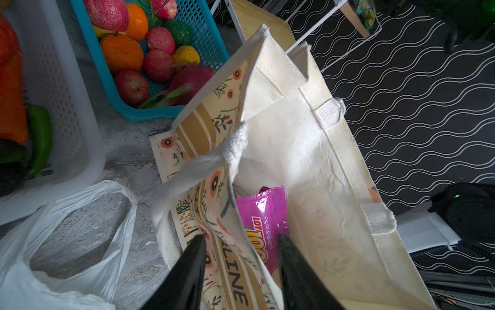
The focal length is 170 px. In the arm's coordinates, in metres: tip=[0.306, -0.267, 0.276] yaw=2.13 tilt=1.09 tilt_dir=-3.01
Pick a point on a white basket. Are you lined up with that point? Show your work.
White basket: pixel (55, 88)
Where the gripper would land, going straight down: (137, 243)
Gap right in the picture ≈ -0.146 m
Gap up in the picture ≈ 0.163 m
Picture right, in the arm's axes = (cos(yaw), sin(yaw)) = (cos(2.13), sin(2.13)) = (-0.531, 0.848)
Picture up, in the arm's axes = (-sin(yaw), cos(yaw)) = (-0.848, -0.531)
Move = gap right × picture right + gap up × picture up = -0.146 × (-0.531, 0.848) + 0.163 × (-0.848, -0.531) = (-0.061, -0.210) m
Goal = tip + move = (0.306, -0.267) + (-0.061, -0.210) = (0.245, -0.477) m
Distance to move = √((-0.061)² + (-0.210)²) = 0.219 m
Lined up (within 0.02 m)? 0.219 ≥ 0.02, so no
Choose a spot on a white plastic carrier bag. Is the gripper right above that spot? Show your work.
White plastic carrier bag: pixel (91, 294)
Where the gripper would land, going straight down: (137, 243)
Gap right in the picture ≈ -0.041 m
Gap up in the picture ≈ -0.054 m
Picture right, in the arm's axes = (cos(yaw), sin(yaw)) = (cos(2.13), sin(2.13)) = (-0.531, 0.848)
Picture up, in the arm's axes = (-sin(yaw), cos(yaw)) = (-0.848, -0.531)
Move = gap right × picture right + gap up × picture up = -0.041 × (-0.531, 0.848) + (-0.054) × (-0.848, -0.531) = (0.068, -0.006) m
Goal = tip + move = (0.306, -0.267) + (0.068, -0.006) = (0.374, -0.273) m
Distance to move = √(0.068² + (-0.006)²) = 0.068 m
Lined up (within 0.02 m)? 0.068 ≥ 0.02, so no
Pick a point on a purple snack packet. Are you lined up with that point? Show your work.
Purple snack packet: pixel (262, 208)
Where the gripper would land, going straight down: (137, 243)
Gap right in the picture ≈ 0.134 m
Gap up in the picture ≈ 0.044 m
Picture right, in the arm's axes = (cos(yaw), sin(yaw)) = (cos(2.13), sin(2.13)) = (-0.531, 0.848)
Picture up, in the arm's axes = (-sin(yaw), cos(yaw)) = (-0.848, -0.531)
Move = gap right × picture right + gap up × picture up = 0.134 × (-0.531, 0.848) + 0.044 × (-0.848, -0.531) = (-0.108, 0.090) m
Goal = tip + move = (0.306, -0.267) + (-0.108, 0.090) = (0.198, -0.177) m
Distance to move = √((-0.108)² + 0.090²) = 0.141 m
Lined up (within 0.02 m)? 0.141 ≥ 0.02, so no
